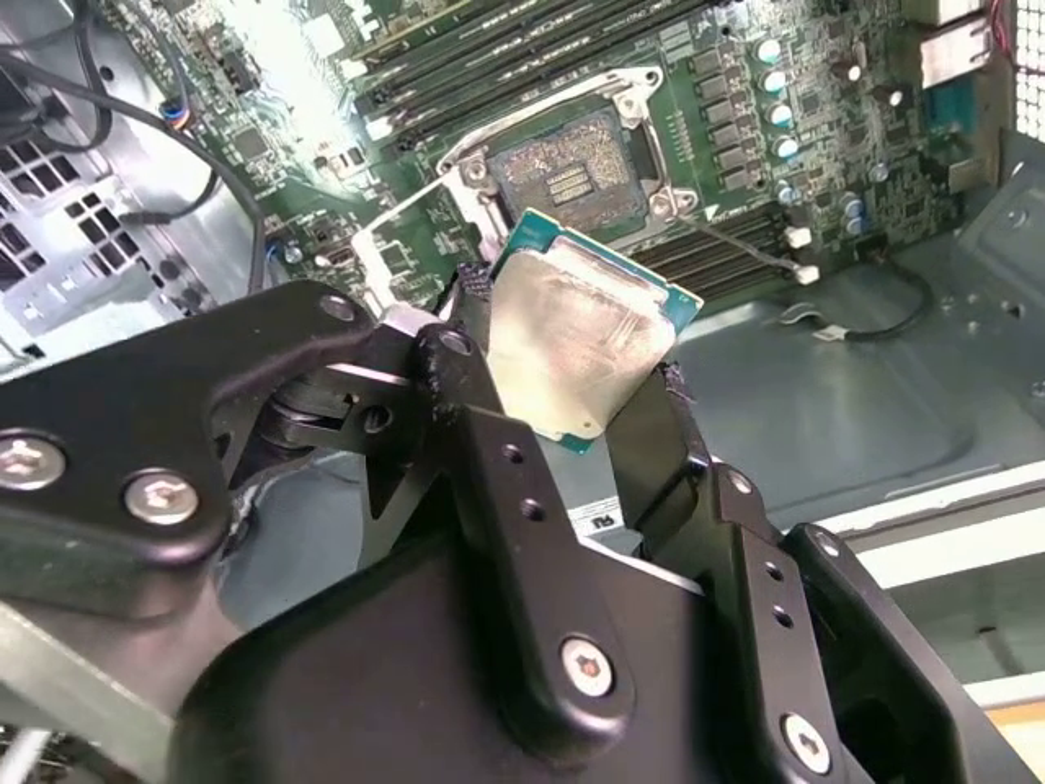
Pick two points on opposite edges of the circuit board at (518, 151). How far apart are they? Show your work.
Real size ≈ 31.0 cm
Edge pixels: (216, 151), (924, 151)
Apparent size = 924 - 216 = 708 px
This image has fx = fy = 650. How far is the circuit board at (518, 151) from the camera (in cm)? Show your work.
Distance from the camera = focal length · real size / apparent size = 650 · 31.0 / 708 = 28.5 cm
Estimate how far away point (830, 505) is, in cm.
21.7
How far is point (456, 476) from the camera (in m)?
0.085
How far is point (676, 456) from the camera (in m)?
0.128
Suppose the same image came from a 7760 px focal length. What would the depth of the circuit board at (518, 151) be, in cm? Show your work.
Distance from the camera = focal length · real size / apparent size = 7760 · 31.0 / 708 = 339.8 cm
